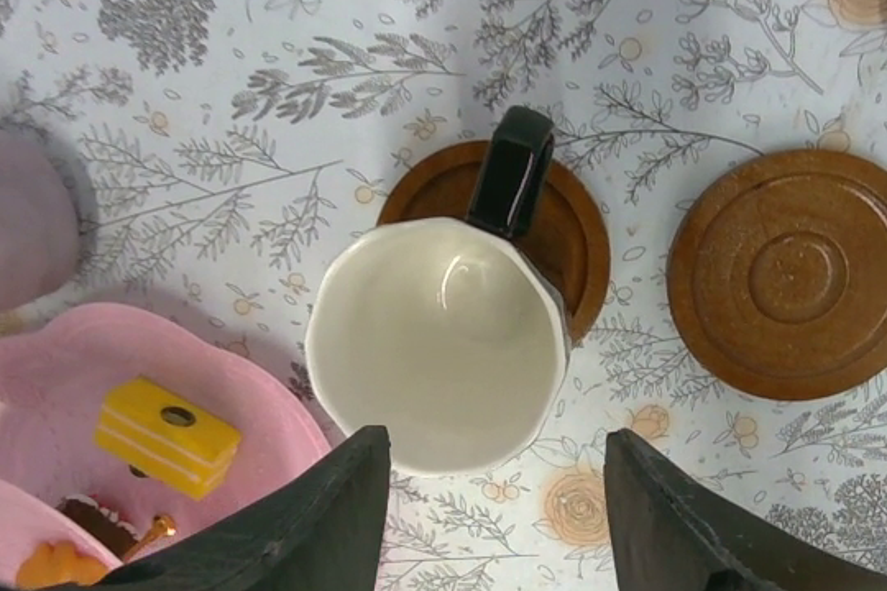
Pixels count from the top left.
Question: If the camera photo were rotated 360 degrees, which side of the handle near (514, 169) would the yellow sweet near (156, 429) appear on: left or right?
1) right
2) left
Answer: 2

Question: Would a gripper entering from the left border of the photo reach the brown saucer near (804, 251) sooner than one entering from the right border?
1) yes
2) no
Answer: 2

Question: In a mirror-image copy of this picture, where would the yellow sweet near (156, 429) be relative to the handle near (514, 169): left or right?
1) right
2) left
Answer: 1

